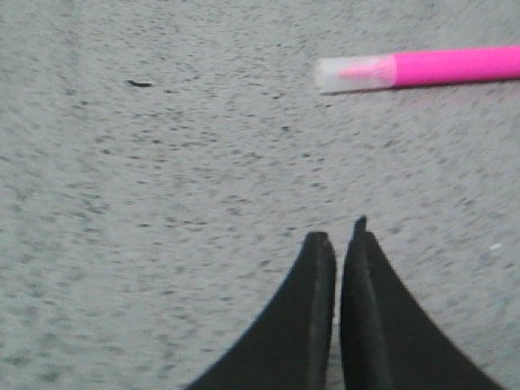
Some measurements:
What's the distance between the gripper's fingertips and the pen?
0.154 m

